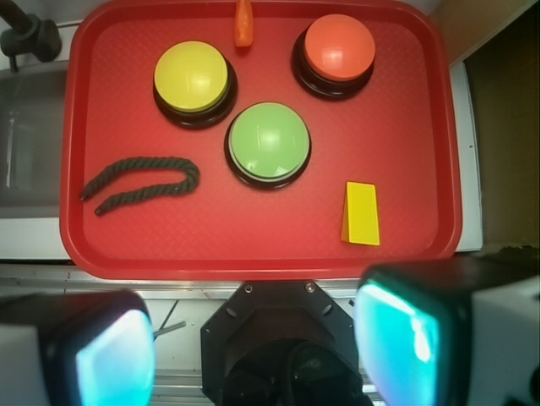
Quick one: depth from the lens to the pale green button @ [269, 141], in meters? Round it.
0.26 meters
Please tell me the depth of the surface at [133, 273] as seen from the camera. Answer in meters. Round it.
0.27 meters
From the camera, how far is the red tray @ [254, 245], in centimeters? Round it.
29 centimeters
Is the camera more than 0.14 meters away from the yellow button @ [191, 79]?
yes
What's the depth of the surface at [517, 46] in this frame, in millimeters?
230 millimeters
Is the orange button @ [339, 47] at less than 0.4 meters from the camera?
yes
